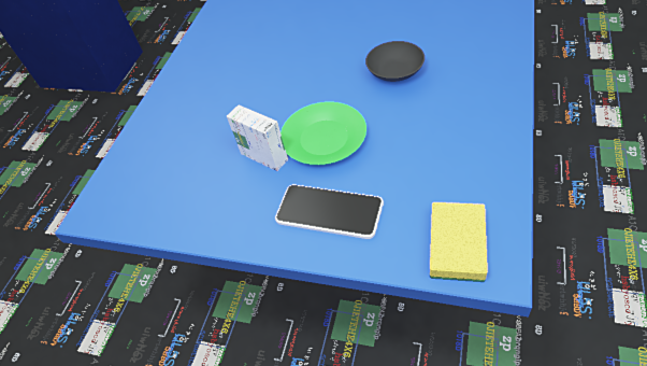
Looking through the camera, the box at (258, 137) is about 794 mm away.
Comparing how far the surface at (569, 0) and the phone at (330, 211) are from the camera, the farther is the surface at (569, 0).
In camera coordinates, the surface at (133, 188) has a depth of 861 mm.
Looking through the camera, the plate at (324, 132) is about 876 mm away.
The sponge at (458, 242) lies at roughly 680 mm from the camera.
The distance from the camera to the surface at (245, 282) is 1596 mm.
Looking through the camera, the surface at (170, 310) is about 1570 mm away.
